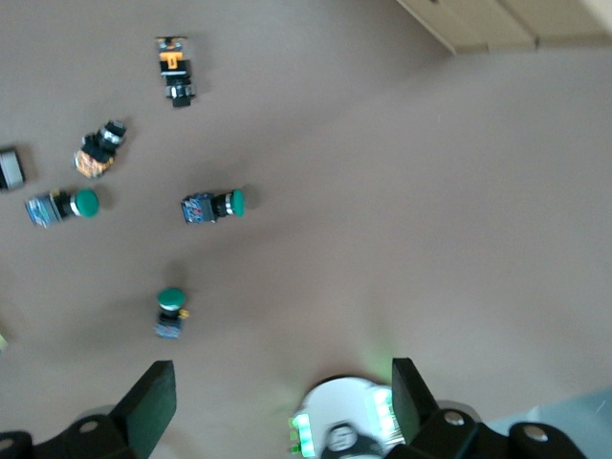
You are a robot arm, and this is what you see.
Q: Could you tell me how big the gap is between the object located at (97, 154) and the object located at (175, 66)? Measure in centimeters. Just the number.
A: 7
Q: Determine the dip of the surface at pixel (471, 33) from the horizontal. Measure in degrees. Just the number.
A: 90
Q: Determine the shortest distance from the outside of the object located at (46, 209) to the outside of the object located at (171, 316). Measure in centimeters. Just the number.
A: 15
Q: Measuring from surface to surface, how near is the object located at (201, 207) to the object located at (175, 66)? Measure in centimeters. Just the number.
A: 11
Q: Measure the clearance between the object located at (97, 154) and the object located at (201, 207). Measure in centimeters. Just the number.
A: 10
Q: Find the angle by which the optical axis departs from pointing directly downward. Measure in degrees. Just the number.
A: 25
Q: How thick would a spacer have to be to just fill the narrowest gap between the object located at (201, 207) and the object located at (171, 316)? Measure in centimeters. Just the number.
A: 13
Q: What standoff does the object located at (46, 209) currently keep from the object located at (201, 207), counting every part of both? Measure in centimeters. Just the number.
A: 11
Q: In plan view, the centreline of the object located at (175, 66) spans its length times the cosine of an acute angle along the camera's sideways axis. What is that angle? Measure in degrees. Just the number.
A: 87
